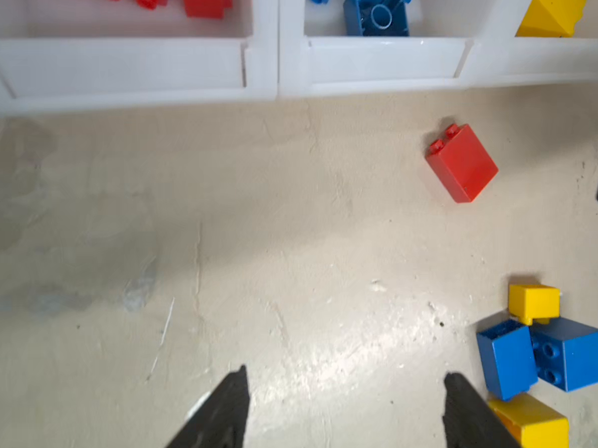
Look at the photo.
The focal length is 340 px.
Discarding the one that sits lower in the picture, which of the blue lego at (570,343) or the yellow brick at (536,425) is kept?
the blue lego
Reading the picture downward from its upper edge, which comes last, the yellow brick at (536,425) or the blue lego at (570,343)?
the yellow brick
